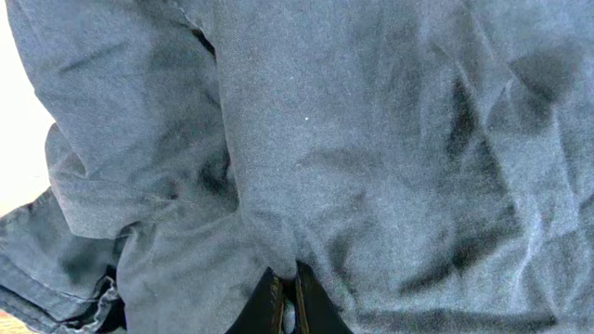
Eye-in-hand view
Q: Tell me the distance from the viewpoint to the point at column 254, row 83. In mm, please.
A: Roughly 101 millimetres from the viewpoint.
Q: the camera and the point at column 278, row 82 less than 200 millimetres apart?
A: yes
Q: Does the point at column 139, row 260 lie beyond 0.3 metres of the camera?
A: no
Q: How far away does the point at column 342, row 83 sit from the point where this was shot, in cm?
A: Roughly 10.6 centimetres.
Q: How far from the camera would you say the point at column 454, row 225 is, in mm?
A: It's 130 millimetres away.
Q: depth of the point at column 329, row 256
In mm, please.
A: Depth: 115 millimetres.
